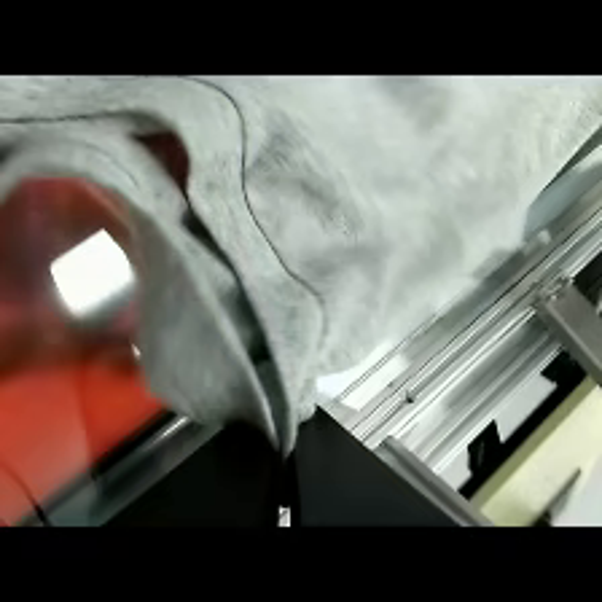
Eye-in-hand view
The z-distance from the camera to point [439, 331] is 446 millimetres.
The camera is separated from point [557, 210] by 459 millimetres.
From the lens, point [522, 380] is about 613 millimetres away.
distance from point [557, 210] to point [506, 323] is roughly 90 millimetres
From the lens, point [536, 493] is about 751 millimetres away.
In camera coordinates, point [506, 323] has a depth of 489 millimetres.
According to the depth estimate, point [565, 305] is 478 millimetres from the camera.
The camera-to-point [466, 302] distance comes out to 449 millimetres.
